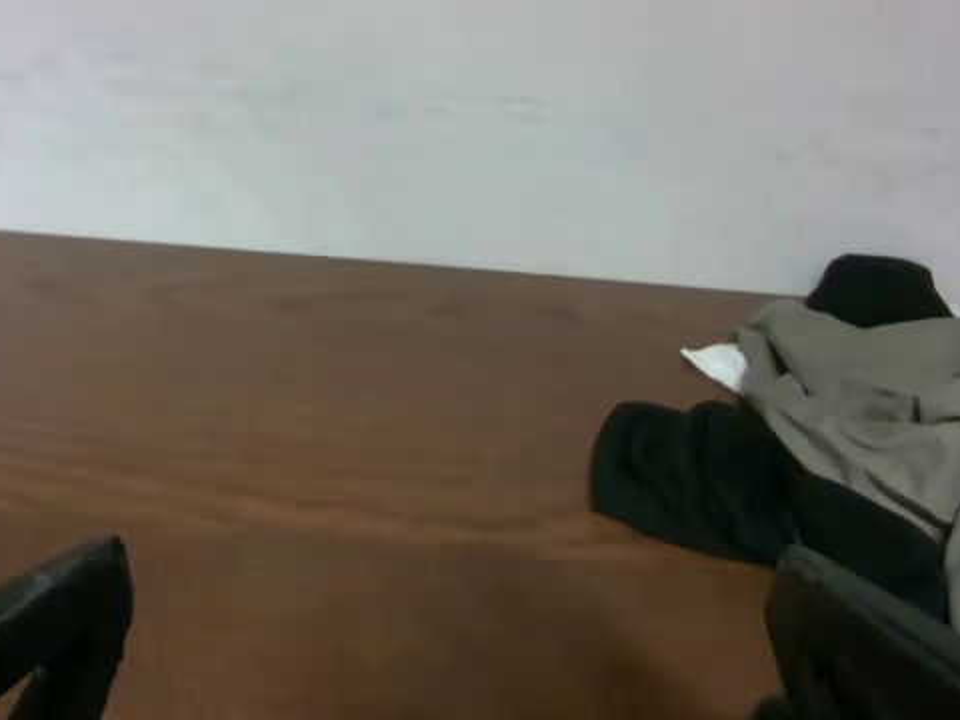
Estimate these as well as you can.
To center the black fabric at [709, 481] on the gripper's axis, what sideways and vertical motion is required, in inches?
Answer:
Right by 5.4 in, then down by 5.2 in.
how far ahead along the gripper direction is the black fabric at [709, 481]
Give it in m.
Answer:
~0.216 m.
